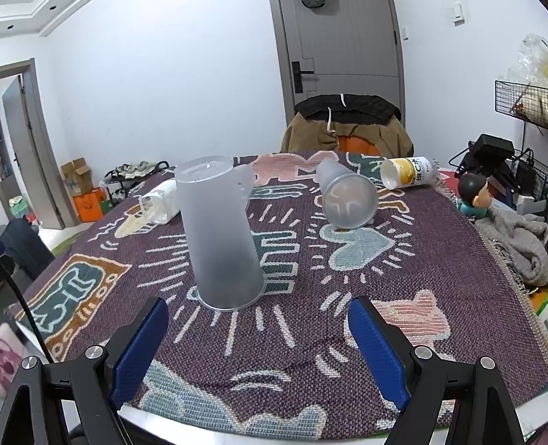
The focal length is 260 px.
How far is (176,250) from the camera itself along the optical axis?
378 millimetres

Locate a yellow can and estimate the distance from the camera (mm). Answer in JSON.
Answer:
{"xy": [411, 171], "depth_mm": 457}

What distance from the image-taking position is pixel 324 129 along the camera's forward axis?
3.642ft

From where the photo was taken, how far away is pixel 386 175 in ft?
1.622

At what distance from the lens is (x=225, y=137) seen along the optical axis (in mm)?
1884

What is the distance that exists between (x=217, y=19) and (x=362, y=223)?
188.7 cm

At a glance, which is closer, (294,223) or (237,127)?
(294,223)

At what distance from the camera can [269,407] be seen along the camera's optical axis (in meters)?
0.166

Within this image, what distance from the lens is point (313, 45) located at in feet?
4.739

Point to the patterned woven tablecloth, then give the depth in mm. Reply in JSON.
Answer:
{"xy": [398, 277], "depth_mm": 272}

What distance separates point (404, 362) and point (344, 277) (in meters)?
0.232

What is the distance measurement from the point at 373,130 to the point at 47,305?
1.216m

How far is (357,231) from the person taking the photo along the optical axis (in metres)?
0.373

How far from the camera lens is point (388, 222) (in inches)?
15.23

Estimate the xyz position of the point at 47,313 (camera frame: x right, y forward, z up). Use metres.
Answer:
(-0.338, 0.253, -0.135)

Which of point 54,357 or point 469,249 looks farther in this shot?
point 469,249

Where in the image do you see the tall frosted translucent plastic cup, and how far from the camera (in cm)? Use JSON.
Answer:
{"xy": [222, 240], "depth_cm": 23.7}

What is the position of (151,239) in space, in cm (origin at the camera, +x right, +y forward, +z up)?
(-21.5, 41.3, -3.0)

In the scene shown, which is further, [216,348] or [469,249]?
[469,249]

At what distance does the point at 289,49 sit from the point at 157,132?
49.58 inches

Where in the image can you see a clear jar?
(162,205)
